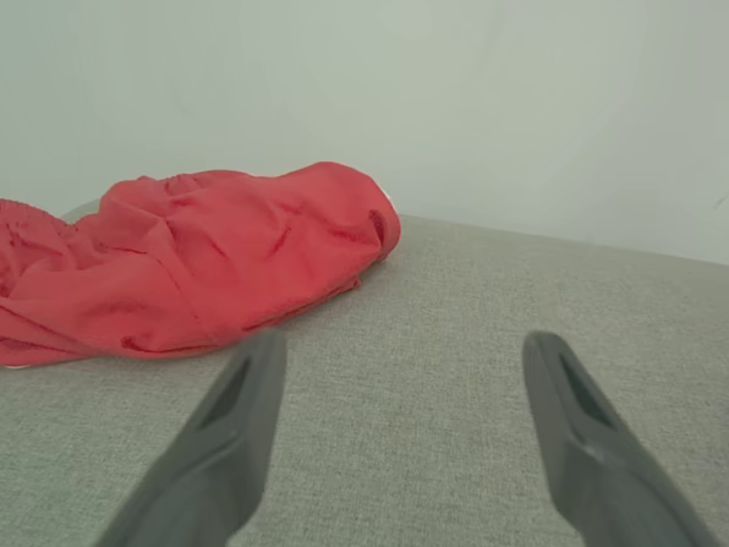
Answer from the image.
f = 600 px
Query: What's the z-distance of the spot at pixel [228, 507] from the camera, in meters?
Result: 0.083 meters or so.
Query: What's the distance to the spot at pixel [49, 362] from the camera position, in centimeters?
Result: 28.5 centimeters.
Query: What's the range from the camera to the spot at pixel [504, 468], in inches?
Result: 9.4 inches, roughly.
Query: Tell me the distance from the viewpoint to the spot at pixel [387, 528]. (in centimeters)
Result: 21.3 centimeters from the camera.
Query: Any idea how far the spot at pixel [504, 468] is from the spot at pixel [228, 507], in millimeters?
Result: Roughly 181 millimeters.
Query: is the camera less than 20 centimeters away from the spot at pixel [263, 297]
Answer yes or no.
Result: No.
